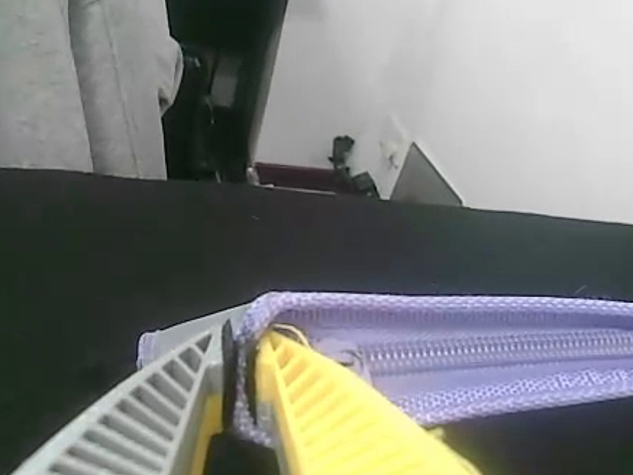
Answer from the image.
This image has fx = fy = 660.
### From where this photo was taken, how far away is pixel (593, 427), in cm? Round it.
39

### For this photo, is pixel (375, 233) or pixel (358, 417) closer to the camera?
pixel (358, 417)

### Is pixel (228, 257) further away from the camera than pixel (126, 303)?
Yes.

